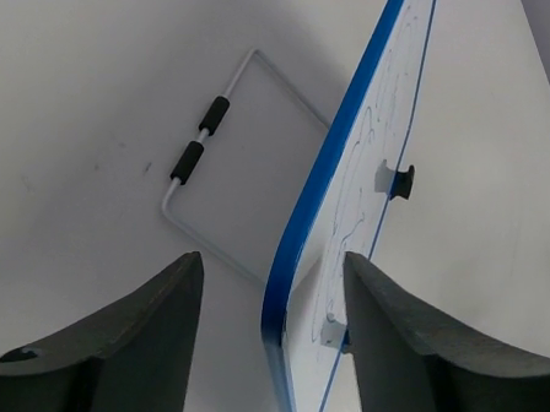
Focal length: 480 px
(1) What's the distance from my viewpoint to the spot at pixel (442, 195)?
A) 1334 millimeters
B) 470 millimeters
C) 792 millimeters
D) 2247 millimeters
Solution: B
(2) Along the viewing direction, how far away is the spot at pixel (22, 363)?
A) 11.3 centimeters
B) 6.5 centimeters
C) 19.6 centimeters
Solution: B
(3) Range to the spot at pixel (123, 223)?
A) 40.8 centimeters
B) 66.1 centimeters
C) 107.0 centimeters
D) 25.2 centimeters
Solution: D
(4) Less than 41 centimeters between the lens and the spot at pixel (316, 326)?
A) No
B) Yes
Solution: B
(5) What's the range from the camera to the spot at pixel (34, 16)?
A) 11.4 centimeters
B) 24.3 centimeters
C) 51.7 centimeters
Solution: B
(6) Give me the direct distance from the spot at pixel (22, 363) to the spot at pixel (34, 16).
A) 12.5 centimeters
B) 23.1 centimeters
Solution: B
